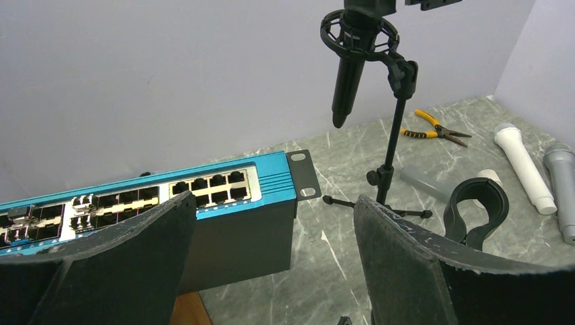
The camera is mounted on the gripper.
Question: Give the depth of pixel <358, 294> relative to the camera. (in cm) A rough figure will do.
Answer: Around 44 centimeters.

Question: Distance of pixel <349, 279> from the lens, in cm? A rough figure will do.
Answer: I'd say 46 centimeters.

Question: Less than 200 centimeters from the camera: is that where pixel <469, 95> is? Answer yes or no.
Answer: Yes

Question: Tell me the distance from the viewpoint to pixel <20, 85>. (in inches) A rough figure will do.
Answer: Close to 20 inches.

